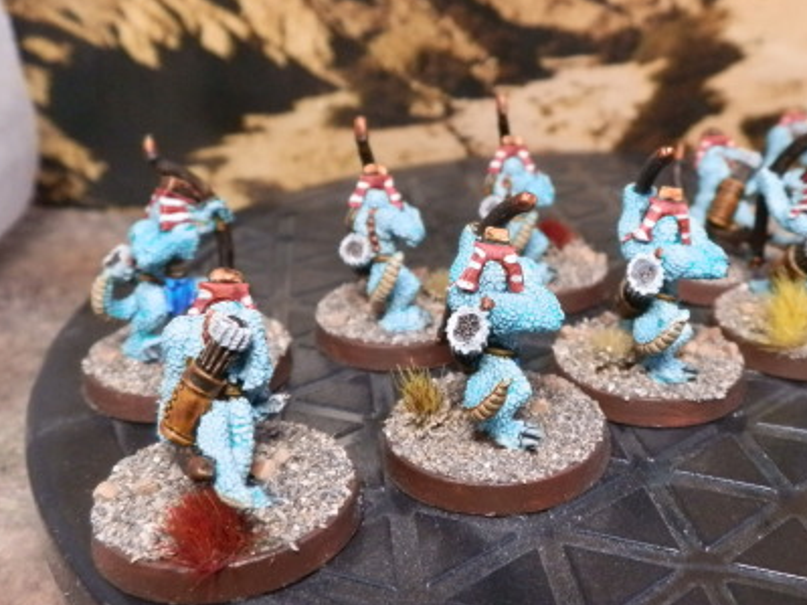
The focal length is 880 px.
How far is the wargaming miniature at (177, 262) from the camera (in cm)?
10.8
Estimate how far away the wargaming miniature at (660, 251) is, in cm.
10.9
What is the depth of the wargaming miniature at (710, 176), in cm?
14.4
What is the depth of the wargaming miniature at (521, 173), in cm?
13.9
